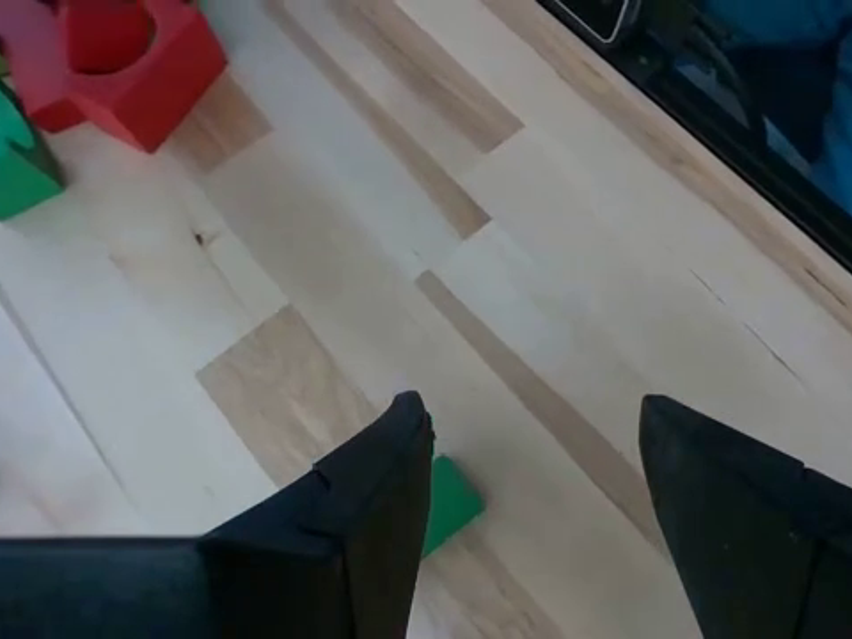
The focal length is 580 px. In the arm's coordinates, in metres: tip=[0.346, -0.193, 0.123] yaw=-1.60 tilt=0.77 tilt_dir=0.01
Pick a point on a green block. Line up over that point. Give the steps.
Green block: at (455, 499)
Going straight down, the gripper lands at: (524, 499)
Gap right in the image ~ -0.024 m
Gap up in the image ~ -0.002 m
Image right, in the arm's axes = (cos(yaw), sin(yaw)) = (cos(-1.60), sin(-1.60)) = (-0.029, -1.000)
Image up, in the arm's axes = (-sin(yaw), cos(yaw)) = (1.000, -0.029)
Move = gap right * image right + gap up * image up = -0.024 * (-0.029, -1.000) + (-0.002) * (1.000, -0.029) = (-0.001, 0.024) m
Target = tip + move = (0.346, -0.193) + (-0.001, 0.024) = (0.345, -0.169) m
Distance to move = sqrt((-0.001)**2 + 0.024**2) = 0.024 m
Lined up already (within 0.02 m)? 0.024 >= 0.02, so no
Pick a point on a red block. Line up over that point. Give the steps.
Red block: at (135, 100)
Going straight down, the gripper lands at: (524, 499)
Gap right in the image ~ -0.158 m
Gap up in the image ~ 0.155 m
Image right, in the arm's axes = (cos(yaw), sin(yaw)) = (cos(-1.60), sin(-1.60)) = (-0.029, -1.000)
Image up, in the arm's axes = (-sin(yaw), cos(yaw)) = (1.000, -0.029)
Move = gap right * image right + gap up * image up = -0.158 * (-0.029, -1.000) + 0.155 * (1.000, -0.029) = (0.160, 0.154) m
Target = tip + move = (0.346, -0.193) + (0.160, 0.154) = (0.506, -0.039) m
Distance to move = sqrt(0.160**2 + 0.154**2) = 0.222 m
Lined up already (within 0.02 m)? 0.222 >= 0.02, so no
